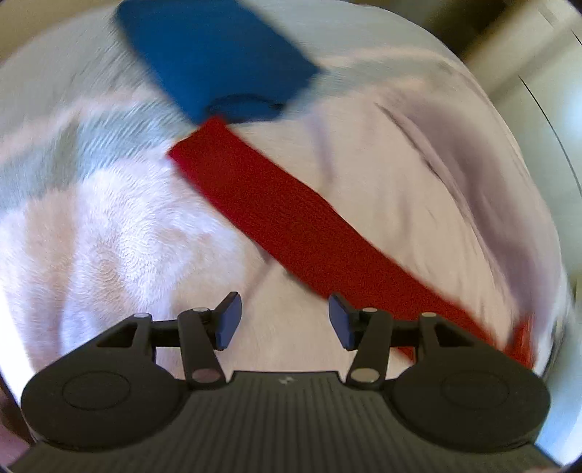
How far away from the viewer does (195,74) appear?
25.0cm

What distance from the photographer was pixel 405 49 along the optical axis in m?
0.523

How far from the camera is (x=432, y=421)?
4.0 centimetres

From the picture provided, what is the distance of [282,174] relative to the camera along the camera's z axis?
0.983 feet

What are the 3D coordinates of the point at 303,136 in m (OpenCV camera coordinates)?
(0.024, -0.126, 0.341)

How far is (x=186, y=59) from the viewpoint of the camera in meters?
0.248

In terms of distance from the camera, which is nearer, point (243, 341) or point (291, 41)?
point (243, 341)

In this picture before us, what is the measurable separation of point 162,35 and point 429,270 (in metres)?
0.491

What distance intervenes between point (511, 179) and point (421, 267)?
323mm

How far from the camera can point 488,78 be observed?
125.4cm

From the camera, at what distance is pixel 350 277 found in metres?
0.301

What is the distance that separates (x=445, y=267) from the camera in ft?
1.239

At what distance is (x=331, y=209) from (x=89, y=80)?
341 mm

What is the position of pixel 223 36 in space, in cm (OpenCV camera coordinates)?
(-8.0, -25.2, 27.2)

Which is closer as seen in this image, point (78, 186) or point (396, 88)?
point (78, 186)

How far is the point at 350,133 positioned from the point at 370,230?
150 millimetres

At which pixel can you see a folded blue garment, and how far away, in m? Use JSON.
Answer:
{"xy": [215, 61], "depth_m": 0.259}
